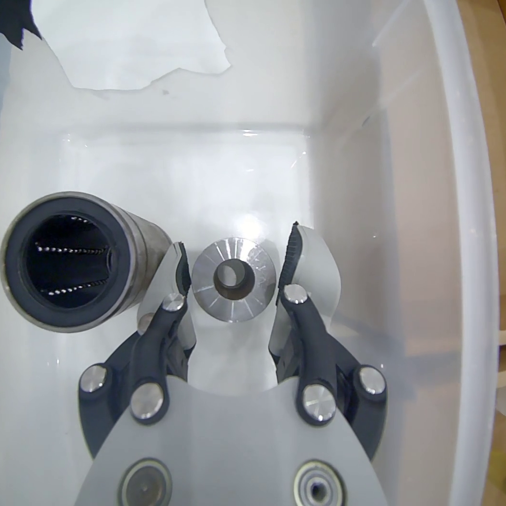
The physical width of the round silver metal disc seen at (x=233, y=274) comes out to 3.8 cm.
The distance from the camera to the round silver metal disc seen at (x=233, y=274) is 10.7 cm.
